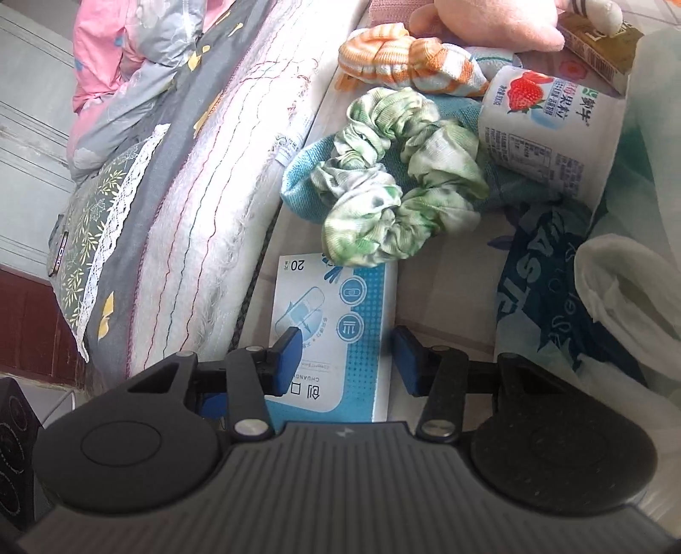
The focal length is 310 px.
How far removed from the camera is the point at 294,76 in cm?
22.2

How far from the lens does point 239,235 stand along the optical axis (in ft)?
0.688

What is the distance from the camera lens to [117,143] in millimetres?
669

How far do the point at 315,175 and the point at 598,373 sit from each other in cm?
14.2

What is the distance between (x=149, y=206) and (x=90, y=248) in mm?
172

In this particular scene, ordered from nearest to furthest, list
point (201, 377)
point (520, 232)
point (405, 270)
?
point (201, 377) → point (520, 232) → point (405, 270)

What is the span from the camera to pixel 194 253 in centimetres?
19.3

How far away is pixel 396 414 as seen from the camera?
0.515 feet

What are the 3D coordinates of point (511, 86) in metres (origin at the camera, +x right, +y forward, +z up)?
(0.070, 0.107, 0.073)

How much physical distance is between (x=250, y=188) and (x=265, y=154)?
2.7 cm

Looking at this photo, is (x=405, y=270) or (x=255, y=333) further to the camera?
(x=255, y=333)

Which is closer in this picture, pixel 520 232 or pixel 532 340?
pixel 532 340

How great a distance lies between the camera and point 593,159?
85 millimetres

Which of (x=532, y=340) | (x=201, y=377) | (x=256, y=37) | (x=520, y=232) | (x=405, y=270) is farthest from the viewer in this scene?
(x=256, y=37)

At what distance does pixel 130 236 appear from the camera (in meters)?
0.253

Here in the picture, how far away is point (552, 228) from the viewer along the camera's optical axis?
0.129 m

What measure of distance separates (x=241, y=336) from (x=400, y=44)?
0.240 metres

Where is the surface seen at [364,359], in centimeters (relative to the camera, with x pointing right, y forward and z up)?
(0.8, 13.0, -4.2)

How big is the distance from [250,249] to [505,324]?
175 millimetres

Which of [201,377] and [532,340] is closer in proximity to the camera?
[201,377]

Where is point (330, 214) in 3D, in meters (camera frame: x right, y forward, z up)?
(-0.006, 0.128, 0.018)

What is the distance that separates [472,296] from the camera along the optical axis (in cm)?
15.5

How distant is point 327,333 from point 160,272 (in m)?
0.137
